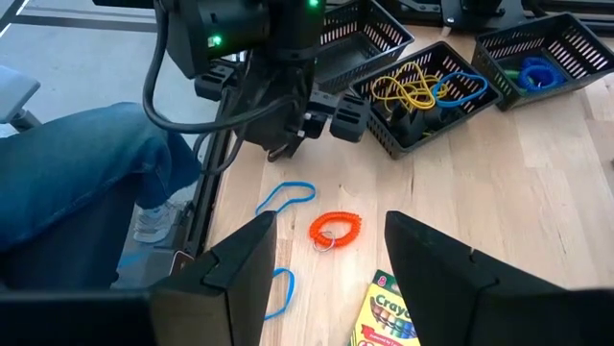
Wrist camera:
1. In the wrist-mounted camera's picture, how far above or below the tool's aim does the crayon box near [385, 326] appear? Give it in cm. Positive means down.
19.2
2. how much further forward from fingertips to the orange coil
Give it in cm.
22.2
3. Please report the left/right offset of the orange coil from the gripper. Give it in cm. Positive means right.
2.6
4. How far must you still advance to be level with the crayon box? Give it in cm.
13.5
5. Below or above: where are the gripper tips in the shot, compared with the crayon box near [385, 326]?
above
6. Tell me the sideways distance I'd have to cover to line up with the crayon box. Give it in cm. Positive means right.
6.7
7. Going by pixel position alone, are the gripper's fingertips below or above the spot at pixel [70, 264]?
above
